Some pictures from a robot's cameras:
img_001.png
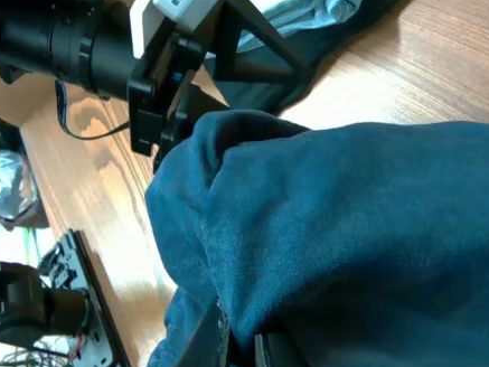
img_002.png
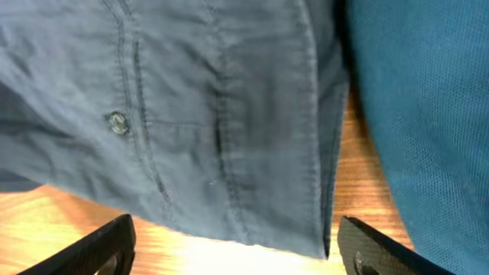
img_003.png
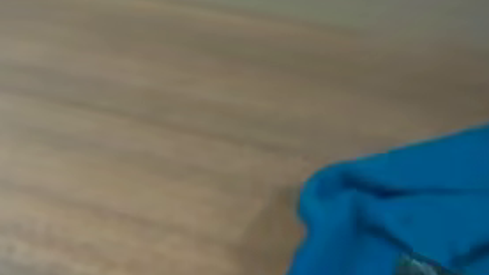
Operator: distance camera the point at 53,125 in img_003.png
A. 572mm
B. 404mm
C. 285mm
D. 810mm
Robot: B
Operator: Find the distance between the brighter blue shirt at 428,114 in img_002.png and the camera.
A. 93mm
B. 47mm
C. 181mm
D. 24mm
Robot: A
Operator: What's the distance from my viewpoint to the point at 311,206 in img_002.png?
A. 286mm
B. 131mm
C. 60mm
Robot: B
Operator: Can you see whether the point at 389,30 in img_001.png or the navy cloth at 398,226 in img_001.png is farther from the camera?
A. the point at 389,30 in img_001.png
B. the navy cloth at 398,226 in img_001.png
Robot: A
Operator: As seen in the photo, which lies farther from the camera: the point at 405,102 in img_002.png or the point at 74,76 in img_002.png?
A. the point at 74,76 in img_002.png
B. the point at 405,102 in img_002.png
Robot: A
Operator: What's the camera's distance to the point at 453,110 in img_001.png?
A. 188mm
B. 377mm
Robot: B
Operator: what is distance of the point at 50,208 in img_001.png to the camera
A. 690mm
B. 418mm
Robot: A
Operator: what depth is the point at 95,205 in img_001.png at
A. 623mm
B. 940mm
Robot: A
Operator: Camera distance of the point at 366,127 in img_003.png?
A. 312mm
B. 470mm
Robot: B
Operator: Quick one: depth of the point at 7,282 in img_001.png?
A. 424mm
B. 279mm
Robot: A
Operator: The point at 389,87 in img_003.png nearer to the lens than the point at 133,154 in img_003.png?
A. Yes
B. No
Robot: B
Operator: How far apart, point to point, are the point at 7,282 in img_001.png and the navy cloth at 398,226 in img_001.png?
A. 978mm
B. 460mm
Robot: B
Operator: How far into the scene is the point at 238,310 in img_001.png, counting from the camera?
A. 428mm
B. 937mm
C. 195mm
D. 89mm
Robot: D
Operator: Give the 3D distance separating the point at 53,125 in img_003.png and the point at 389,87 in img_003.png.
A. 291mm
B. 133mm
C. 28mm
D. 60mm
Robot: A
